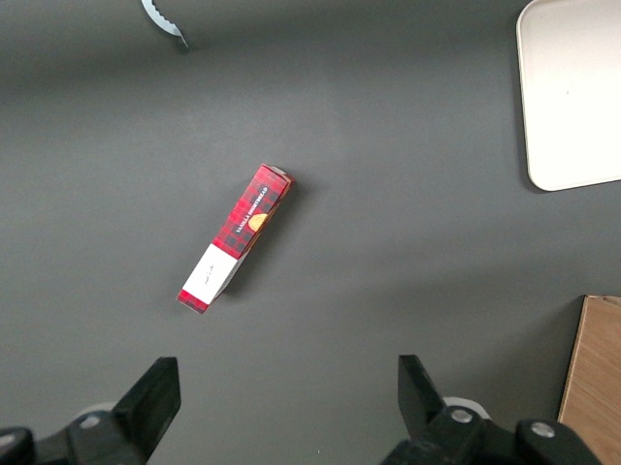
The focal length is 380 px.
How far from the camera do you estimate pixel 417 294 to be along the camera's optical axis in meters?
0.564

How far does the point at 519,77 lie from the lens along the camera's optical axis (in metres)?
0.511

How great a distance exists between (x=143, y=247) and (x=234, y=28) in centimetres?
33.5

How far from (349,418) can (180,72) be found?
580 mm

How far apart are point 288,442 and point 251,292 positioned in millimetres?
262

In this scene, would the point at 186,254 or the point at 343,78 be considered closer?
the point at 343,78

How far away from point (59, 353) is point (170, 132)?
1.277ft

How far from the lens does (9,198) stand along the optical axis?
548 millimetres

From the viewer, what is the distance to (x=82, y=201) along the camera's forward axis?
1.797ft

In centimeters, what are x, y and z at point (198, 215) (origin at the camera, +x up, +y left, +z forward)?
(3.2, 16.7, 54.8)

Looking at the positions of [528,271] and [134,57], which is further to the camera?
[528,271]

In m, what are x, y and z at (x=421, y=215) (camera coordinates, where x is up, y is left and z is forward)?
(0.032, -0.156, 0.543)

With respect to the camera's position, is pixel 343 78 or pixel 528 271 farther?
pixel 528 271

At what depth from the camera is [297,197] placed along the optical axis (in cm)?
54.2

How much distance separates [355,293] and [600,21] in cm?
49.2

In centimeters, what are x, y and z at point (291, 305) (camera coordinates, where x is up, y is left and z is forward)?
(-10.3, 3.3, 56.9)

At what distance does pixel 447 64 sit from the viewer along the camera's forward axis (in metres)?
0.509

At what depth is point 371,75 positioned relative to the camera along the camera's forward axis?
1.682 ft

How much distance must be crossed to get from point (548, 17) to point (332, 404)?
2.085ft

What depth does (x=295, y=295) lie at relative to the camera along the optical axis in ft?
1.858

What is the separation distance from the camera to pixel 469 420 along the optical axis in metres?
0.095
